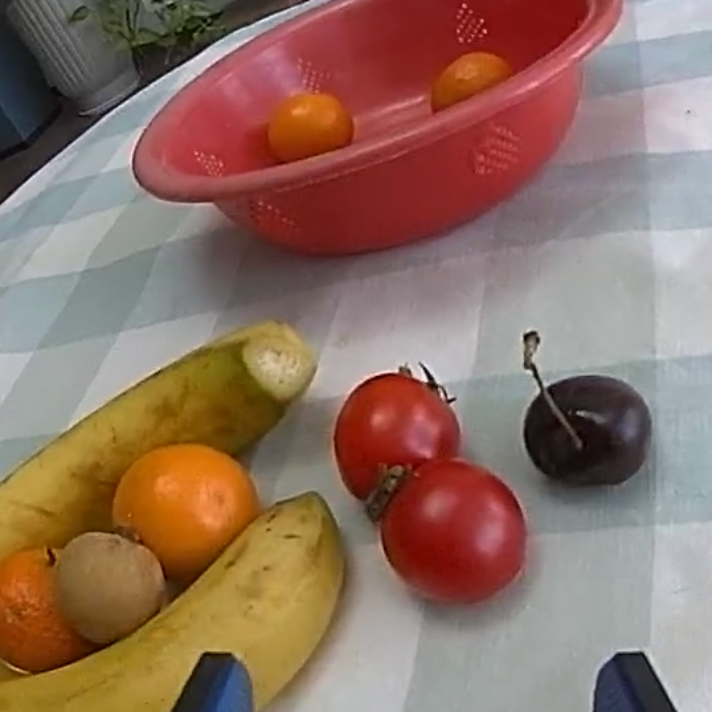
[request] From the camera's view, which side of the yellow fruit seen at (264, 606) should you push, right or left, to slide it toward the tomato seen at (454, 523)? Return JSON.
[reply] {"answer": "left"}
[request] Suppose a pointer is wrongly resting on the tomato seen at (454, 523) instead of the yellow fruit seen at (264, 606). To fix it, should it slide left or right in the picture? Return JSON.
[reply] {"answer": "left"}
